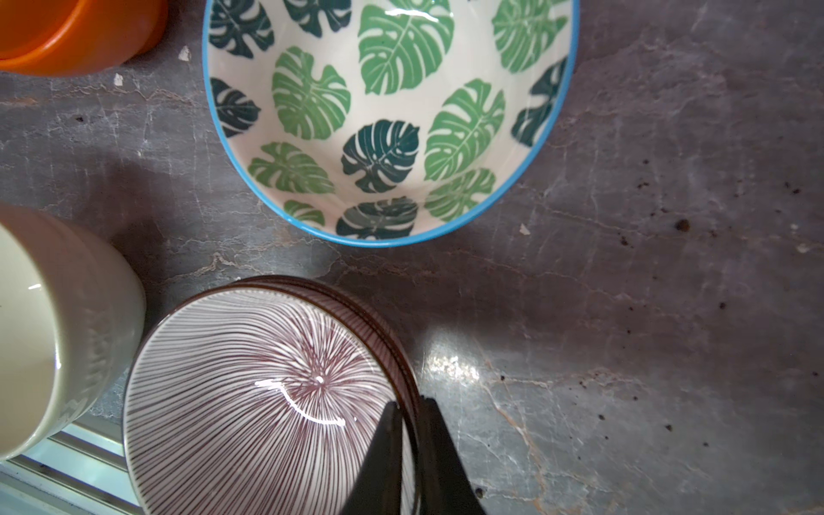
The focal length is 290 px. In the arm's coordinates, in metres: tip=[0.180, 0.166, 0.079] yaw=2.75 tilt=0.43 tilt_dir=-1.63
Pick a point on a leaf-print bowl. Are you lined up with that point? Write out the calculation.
Leaf-print bowl: pixel (384, 108)
Spot straight below the gripper: (409, 412)
Error right in the picture: about -0.019 m
Error up in the picture: about 0.112 m
Picture right, in the arm's axes = (cos(yaw), sin(yaw)) = (cos(2.75), sin(2.75)) = (-0.924, 0.382)
Picture up, in the arm's axes = (-sin(yaw), cos(yaw)) = (-0.382, -0.924)
Move = error right * picture right + error up * picture up = -0.019 * (-0.924, 0.382) + 0.112 * (-0.382, -0.924) = (-0.025, -0.111) m
Goal = tip + move = (0.180, 0.166) + (-0.025, -0.111) = (0.155, 0.055) m
Distance to move = sqrt((-0.025)^2 + (-0.111)^2) = 0.114 m
Lined up (within 0.02 m)? 0.114 >= 0.02, so no
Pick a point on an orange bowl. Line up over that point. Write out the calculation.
Orange bowl: pixel (87, 34)
Spot straight below the gripper: (409, 412)
Error right in the picture: about -0.144 m
Error up in the picture: about 0.135 m
Picture right, in the arm's axes = (cos(yaw), sin(yaw)) = (cos(2.75), sin(2.75)) = (-0.924, 0.382)
Picture up, in the arm's axes = (-sin(yaw), cos(yaw)) = (-0.382, -0.924)
Move = error right * picture right + error up * picture up = -0.144 * (-0.924, 0.382) + 0.135 * (-0.382, -0.924) = (0.081, -0.180) m
Goal = tip + move = (0.180, 0.166) + (0.081, -0.180) = (0.261, -0.014) m
Distance to move = sqrt(0.081^2 + (-0.180)^2) = 0.197 m
Lined up before moving (within 0.02 m)? 0.197 >= 0.02, so no
